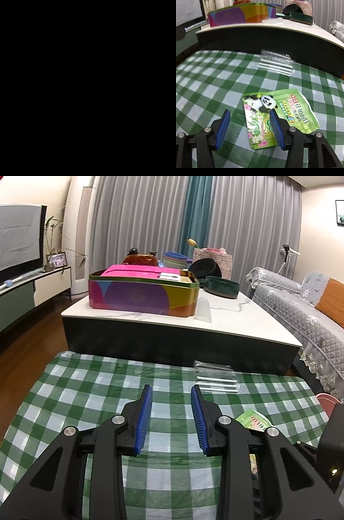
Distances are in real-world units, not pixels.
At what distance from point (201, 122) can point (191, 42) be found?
133.6cm

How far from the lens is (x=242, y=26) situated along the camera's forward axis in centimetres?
23.9

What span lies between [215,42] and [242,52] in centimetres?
12.1

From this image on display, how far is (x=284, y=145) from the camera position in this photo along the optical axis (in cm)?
6.2

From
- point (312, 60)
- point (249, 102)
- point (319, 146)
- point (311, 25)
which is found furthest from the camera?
point (311, 25)

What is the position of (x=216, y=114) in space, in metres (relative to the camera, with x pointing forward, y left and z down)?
(0.145, 0.077, 0.054)

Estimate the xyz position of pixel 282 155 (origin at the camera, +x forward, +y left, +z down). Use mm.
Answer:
(101, -35, 98)

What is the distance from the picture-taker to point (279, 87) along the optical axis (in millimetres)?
193

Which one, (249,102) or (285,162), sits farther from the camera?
(249,102)

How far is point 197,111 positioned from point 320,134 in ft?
0.646

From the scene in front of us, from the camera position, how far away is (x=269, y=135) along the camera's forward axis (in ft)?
0.372

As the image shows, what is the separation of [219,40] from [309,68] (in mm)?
318

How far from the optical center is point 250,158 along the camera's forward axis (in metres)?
0.097

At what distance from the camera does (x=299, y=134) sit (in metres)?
0.069

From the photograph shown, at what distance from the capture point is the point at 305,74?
22.7 centimetres

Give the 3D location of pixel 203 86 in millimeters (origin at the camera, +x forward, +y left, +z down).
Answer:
(194, 133, 5)

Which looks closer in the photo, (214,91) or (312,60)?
(214,91)

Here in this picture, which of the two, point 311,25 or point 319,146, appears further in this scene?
point 311,25

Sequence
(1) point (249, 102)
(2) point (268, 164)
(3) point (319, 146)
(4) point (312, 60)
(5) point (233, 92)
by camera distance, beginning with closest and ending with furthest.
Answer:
(3) point (319, 146)
(2) point (268, 164)
(1) point (249, 102)
(5) point (233, 92)
(4) point (312, 60)

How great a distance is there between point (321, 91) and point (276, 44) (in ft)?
0.562

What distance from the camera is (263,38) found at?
0.811 ft

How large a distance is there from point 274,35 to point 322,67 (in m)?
0.169

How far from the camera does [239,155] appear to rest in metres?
0.099
